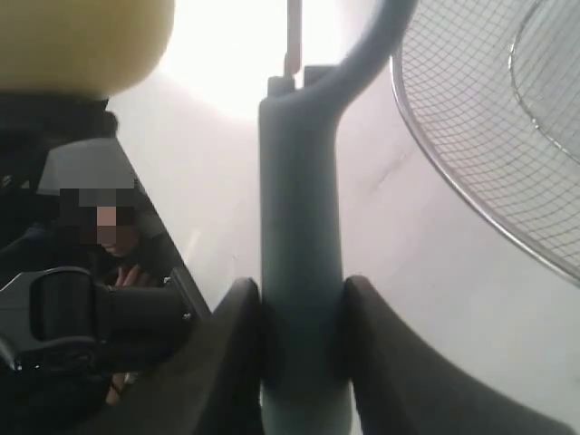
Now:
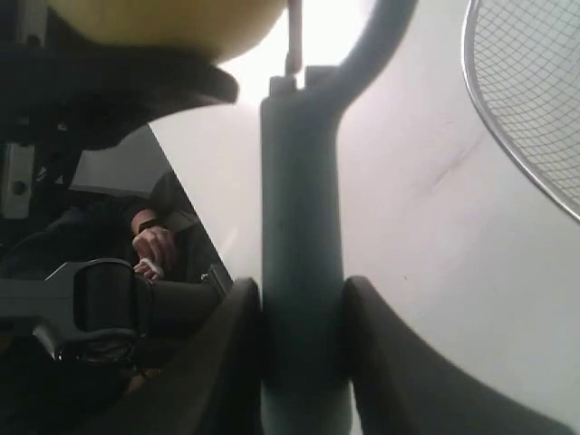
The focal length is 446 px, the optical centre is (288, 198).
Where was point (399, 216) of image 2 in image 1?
[345, 218]
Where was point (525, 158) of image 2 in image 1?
[445, 163]
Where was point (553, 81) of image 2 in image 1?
[478, 87]
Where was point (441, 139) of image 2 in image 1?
[382, 143]
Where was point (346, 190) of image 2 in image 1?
hidden
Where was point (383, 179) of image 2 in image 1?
hidden
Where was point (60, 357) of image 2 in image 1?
[19, 367]
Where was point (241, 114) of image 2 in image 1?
[201, 117]
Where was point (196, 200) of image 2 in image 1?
[160, 204]
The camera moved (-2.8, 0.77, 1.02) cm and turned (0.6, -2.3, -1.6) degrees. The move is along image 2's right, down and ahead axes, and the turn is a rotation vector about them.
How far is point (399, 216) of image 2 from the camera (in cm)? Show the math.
Match in image 1: (345, 218)
Lens distortion: small
Without the rotation = (345, 218) rotated by (-0.6, 2.3, 1.6) degrees = (363, 225)
Disparity in x = 363 - 399 = -36 px
Pixels from centre = 363 - 288 = 75 px
Depth = (focal length * move right - pixels from centre * move ahead) / disparity = (446 * (-2.8) - 75 * 1.02) / (-36) = (-1248.8 - 76.5) / (-36) = -1325.3 / (-36) = 36.8 cm
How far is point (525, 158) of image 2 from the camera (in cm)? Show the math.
Match in image 1: (445, 163)
Lens distortion: small
Without the rotation = (445, 163) rotated by (-0.6, 2.3, 1.6) degrees = (466, 172)
Disparity in x = 466 - 525 = -59 px
Pixels from centre = 466 - 288 = 178 px
Depth = (focal length * move right - pixels from centre * move ahead) / disparity = (446 * (-2.8) - 178 * 1.02) / (-59) = (-1248.8 - 181.56) / (-59) = -1430.36 / (-59) = 24.2 cm
